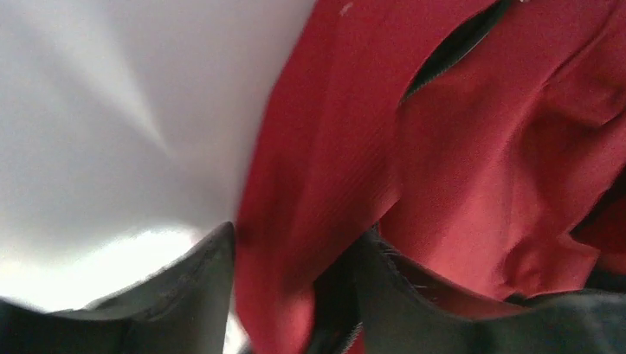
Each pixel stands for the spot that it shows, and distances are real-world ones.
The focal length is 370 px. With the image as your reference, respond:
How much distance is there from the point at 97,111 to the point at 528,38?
6.42 inches

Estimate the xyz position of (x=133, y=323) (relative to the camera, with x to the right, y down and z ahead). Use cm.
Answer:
(-2.5, 2.1, 5.1)

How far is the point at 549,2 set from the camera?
6.15 inches

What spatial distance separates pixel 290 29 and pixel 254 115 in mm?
33

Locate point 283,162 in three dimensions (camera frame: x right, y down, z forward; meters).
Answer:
(-0.011, -0.005, 0.135)

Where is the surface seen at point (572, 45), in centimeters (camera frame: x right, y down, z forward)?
(11.2, -5.7, 16.5)

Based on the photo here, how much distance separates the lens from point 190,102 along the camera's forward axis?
118 mm

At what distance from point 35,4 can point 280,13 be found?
71 mm

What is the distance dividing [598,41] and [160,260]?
0.207 meters

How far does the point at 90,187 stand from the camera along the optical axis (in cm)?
10.6

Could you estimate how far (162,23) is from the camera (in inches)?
3.99

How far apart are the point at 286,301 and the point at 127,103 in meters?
0.084

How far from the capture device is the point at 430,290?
8.0 centimetres

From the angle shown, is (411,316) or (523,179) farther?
(523,179)

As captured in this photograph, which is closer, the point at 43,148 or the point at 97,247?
the point at 43,148

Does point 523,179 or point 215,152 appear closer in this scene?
point 215,152

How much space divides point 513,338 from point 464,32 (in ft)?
0.416

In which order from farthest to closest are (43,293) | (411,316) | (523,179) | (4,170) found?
(523,179) → (43,293) → (4,170) → (411,316)

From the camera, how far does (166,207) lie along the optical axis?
12.8cm

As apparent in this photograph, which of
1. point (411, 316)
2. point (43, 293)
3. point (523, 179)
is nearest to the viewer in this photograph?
point (411, 316)

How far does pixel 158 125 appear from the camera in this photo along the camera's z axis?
0.113 metres

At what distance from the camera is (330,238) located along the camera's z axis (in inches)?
4.98

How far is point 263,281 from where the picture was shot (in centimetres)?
13.9
